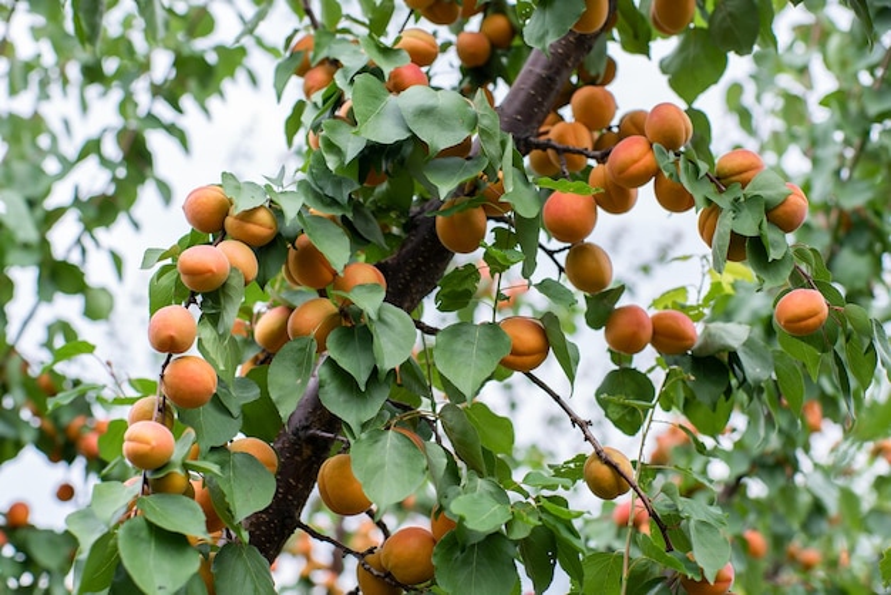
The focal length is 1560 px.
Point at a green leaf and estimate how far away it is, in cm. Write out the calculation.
Pixel: (291, 373)
Opposite edges: (282, 420), (303, 338)
Size in pixels = √((303 − 282)² + (420 − 338)²) = 85 px
Actual size ≈ 6.5 cm
Depth = focal length × actual size ÷ size in pixels = 1560 × 6.5 ÷ 85 = 119.3 cm
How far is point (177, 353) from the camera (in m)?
1.157
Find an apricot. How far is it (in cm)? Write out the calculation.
Pixel: (342, 487)
Opposite edges: (328, 459), (353, 514)
Size in pixels = √((353 − 328)² + (514 − 459)²) = 60 px
Actual size ≈ 4.7 cm
Depth = focal length × actual size ÷ size in pixels = 1560 × 4.7 ÷ 60 = 122.2 cm
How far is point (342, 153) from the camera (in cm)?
124.8
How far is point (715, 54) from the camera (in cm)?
159.9
